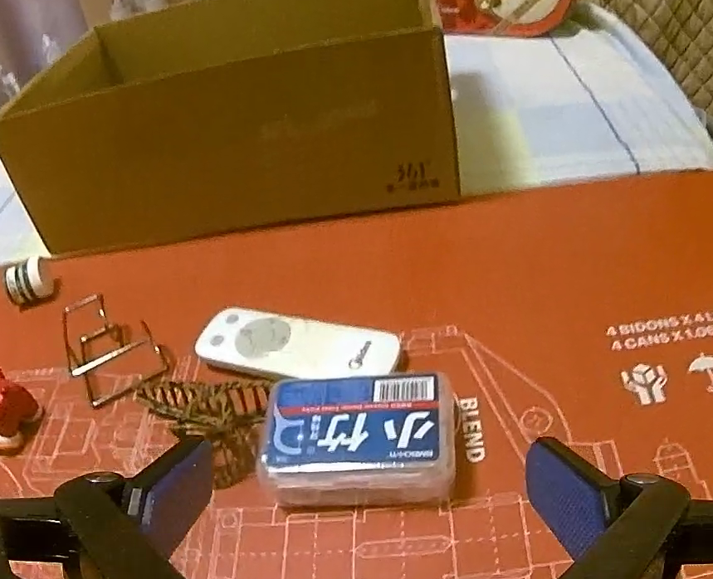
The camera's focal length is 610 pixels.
Input: depth of the surface at (x=280, y=75)
Give it in centimetres.
Output: 36.3 centimeters
Input: Is the surface at (x=298, y=95) less than 70 centimeters out from the lens? True or false?
Output: true
Input: What depth does the camera see the surface at (x=238, y=328) at, in centimetres?
Output: 34.7 centimeters
Input: Estimate how far from the lens the surface at (x=303, y=198) is. Give it in centimetres.
Output: 42.8 centimeters
Input: Estimate the distance from the camera to the surface at (x=319, y=294). Give it in centimetres.
Output: 38.1 centimeters
Input: depth from camera for the surface at (x=256, y=143)
Give it in centimetres.
Output: 39.7 centimeters
Input: How much is the distance from the surface at (x=219, y=118) to the surface at (x=238, y=328), in centimetres?
Output: 13.9 centimeters
Input: what is distance of the surface at (x=219, y=118) to the camera
Give it in centimetres.
Output: 38.4 centimeters
